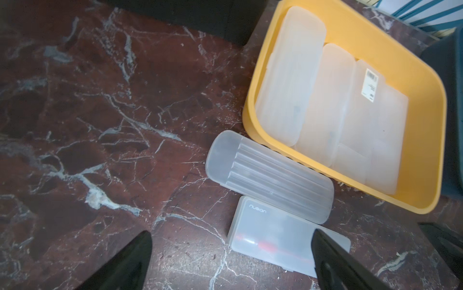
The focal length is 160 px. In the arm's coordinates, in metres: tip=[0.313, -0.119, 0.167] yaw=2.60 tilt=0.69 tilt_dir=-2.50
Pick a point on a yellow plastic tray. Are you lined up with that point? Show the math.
Yellow plastic tray: pixel (351, 31)
Spot straight below the gripper: (200, 197)
Offset right in the picture ~ 0.242 m
Offset up in the picture ~ 0.259 m
Picture right, in the arm's axes = (cos(yaw), sin(yaw)) = (cos(2.60), sin(2.60)) = (-0.857, 0.516)
Picture up, in the arm's axes = (-sin(yaw), cos(yaw)) = (-0.516, -0.857)
Move = offset right * picture right + offset up * picture up = 0.242 * (-0.857, 0.516) + 0.259 * (-0.516, -0.857) = (-0.341, -0.097) m
New position = tip + move = (0.313, -0.119) + (-0.341, -0.097) = (-0.028, -0.216) m
Length of the move = sqrt((-0.341)**2 + (-0.097)**2) = 0.355 m
Lined up (within 0.02 m)? 0.355 >= 0.02, so no
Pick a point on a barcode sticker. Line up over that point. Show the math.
Barcode sticker: pixel (370, 82)
Spot straight below the gripper: (200, 197)
Offset right in the picture ~ 0.308 m
Offset up in the picture ~ 0.192 m
Picture right, in the arm's axes = (cos(yaw), sin(yaw)) = (cos(2.60), sin(2.60)) = (-0.857, 0.516)
Picture up, in the arm's axes = (-sin(yaw), cos(yaw)) = (-0.516, -0.857)
Move = offset right * picture right + offset up * picture up = 0.308 * (-0.857, 0.516) + 0.192 * (-0.516, -0.857) = (-0.363, -0.006) m
New position = tip + move = (0.313, -0.119) + (-0.363, -0.006) = (-0.050, -0.125) m
Length of the move = sqrt((-0.363)**2 + (-0.006)**2) = 0.363 m
Lined up already (within 0.02 m)? 0.363 >= 0.02, so no
